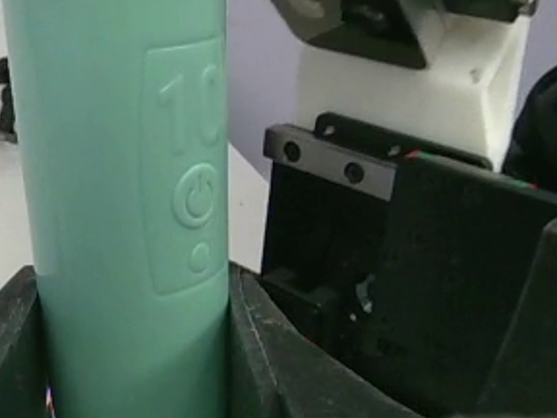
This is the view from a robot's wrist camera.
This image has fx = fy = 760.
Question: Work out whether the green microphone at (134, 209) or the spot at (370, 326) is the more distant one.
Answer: the spot at (370, 326)

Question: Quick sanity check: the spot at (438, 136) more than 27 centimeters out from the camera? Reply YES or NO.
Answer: NO

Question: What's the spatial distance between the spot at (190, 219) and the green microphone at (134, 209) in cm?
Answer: 1.0 centimeters

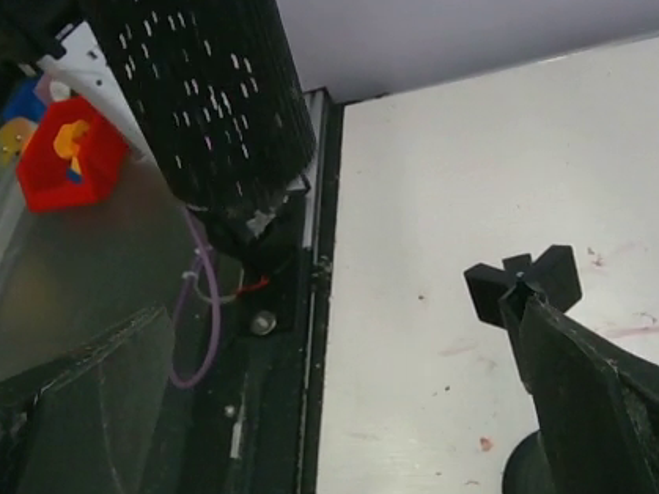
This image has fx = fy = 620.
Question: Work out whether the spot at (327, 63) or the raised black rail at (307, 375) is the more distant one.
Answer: the spot at (327, 63)

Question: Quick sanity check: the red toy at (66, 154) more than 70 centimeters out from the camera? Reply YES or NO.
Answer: YES

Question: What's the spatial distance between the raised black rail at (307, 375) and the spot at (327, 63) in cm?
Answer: 44.2 centimeters

